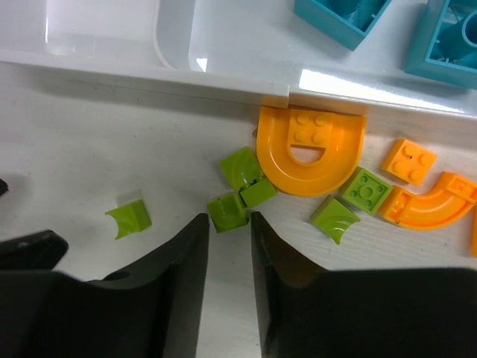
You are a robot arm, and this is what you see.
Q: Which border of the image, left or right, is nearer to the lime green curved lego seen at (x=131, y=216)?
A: Left.
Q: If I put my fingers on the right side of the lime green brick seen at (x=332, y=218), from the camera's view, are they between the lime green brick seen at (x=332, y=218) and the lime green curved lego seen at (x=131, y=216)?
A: No.
